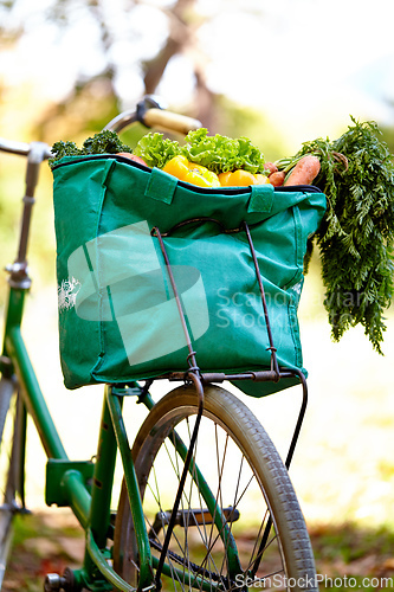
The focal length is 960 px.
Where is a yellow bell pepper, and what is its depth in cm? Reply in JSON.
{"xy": [191, 172], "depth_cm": 149.1}
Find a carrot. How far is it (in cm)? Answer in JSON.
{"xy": [304, 171], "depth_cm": 152.4}
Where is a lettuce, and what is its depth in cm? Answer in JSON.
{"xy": [202, 152], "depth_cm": 152.8}
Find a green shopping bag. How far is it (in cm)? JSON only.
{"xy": [200, 264], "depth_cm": 142.8}
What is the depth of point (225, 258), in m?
1.435
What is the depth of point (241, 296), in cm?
143.5
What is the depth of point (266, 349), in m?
1.422
